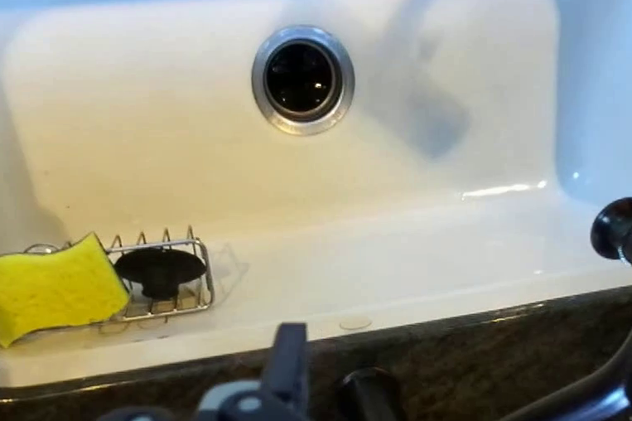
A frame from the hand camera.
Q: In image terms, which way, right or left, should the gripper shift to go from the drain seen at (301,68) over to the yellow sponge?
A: Left.
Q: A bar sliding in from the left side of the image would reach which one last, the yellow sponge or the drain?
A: The drain.
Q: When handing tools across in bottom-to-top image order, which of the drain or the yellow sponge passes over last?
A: The drain.
